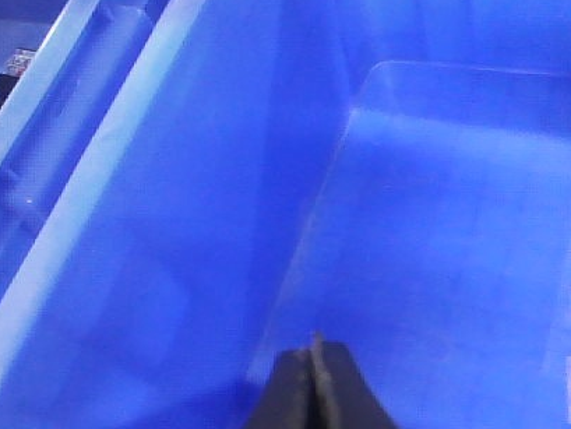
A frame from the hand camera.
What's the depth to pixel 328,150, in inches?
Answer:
approx. 15.9 in
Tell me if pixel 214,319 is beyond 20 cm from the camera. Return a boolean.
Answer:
true
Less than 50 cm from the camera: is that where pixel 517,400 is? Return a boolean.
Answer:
true
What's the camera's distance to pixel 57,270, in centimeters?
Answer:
approx. 22.6 cm
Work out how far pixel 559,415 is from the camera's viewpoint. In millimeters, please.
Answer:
approx. 310 mm
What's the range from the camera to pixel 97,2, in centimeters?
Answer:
approx. 29.4 cm
